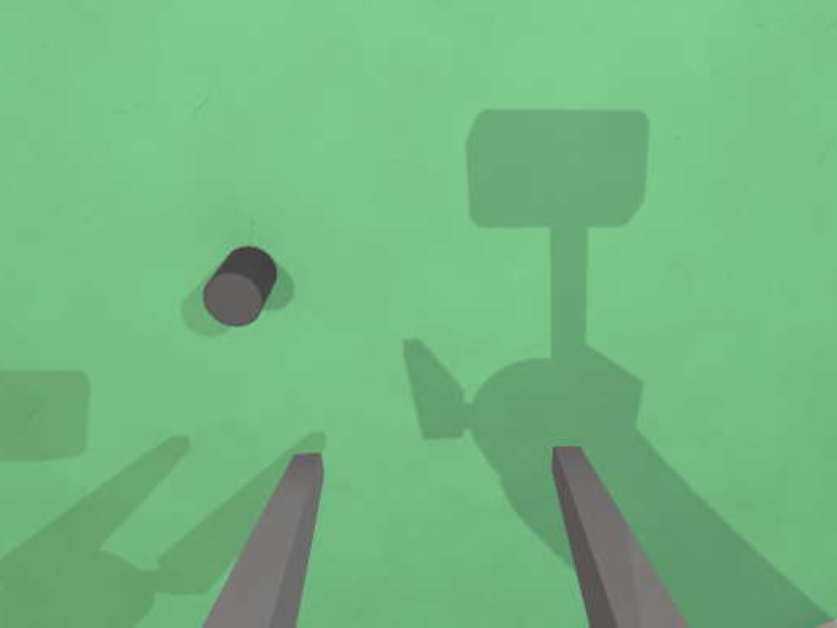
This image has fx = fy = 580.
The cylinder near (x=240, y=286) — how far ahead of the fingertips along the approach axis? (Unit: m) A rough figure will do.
0.10 m
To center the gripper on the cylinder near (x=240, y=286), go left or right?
left
